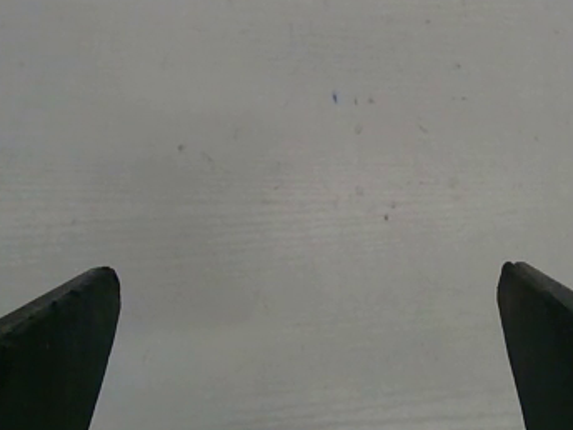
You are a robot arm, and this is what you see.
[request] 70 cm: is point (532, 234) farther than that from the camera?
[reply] no
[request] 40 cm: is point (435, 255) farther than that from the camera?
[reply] no
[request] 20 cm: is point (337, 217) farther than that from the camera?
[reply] yes
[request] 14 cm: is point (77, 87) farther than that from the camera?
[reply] yes
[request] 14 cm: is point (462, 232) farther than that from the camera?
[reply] yes
